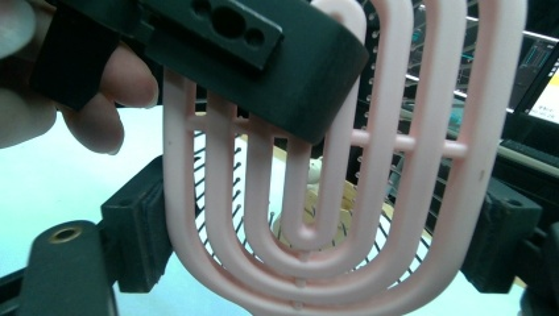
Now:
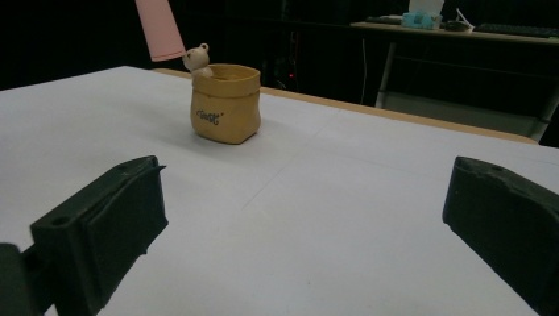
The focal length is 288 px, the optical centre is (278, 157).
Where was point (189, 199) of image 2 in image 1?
out of view
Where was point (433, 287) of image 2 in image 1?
out of view
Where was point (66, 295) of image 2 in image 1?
on the gripper
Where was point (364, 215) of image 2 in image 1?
out of view
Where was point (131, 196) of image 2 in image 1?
on the gripper
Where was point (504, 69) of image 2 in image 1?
[518, 185]
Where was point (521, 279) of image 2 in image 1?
on the gripper
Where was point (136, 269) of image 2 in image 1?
out of view
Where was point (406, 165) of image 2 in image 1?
out of view
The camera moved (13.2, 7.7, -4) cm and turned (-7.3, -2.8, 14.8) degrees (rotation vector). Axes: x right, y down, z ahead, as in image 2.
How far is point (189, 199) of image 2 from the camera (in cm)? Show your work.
In image 1: out of view, so can't triangulate
Depth ≈ 24.5 cm
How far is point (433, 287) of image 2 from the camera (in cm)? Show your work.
In image 1: out of view, so can't triangulate
Depth ≈ 17.7 cm
